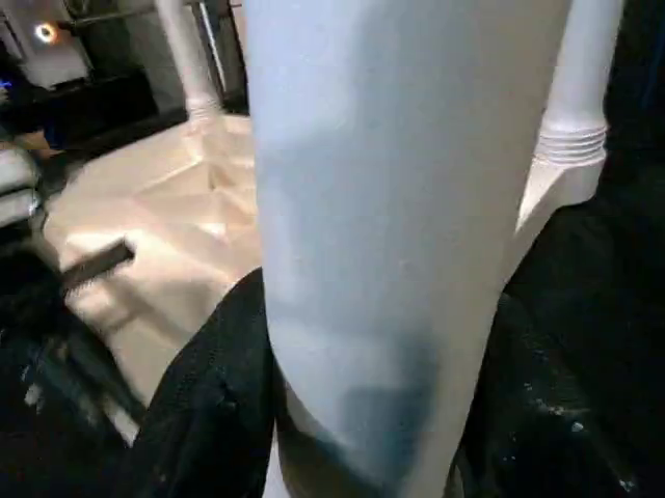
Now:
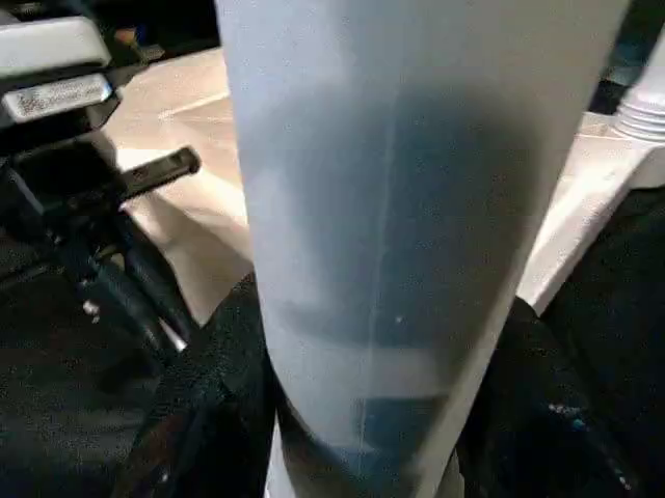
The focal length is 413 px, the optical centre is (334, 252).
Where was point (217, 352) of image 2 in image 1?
on the gripper
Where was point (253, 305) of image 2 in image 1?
on the gripper
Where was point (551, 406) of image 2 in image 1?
on the gripper
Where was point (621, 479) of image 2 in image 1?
on the gripper
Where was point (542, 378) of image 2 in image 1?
on the gripper
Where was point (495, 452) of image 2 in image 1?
on the gripper
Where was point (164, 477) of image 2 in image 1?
on the gripper
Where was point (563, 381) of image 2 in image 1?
on the gripper
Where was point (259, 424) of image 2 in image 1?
on the gripper
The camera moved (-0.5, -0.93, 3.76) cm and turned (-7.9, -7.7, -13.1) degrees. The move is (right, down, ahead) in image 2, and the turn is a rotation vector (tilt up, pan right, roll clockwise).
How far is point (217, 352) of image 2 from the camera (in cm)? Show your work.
Same point in image 1: it moves with the camera, so can't triangulate
Estimated depth ≈ 6.9 cm
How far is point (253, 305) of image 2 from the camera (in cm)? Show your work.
Same point in image 1: it moves with the camera, so can't triangulate
Estimated depth ≈ 8.1 cm
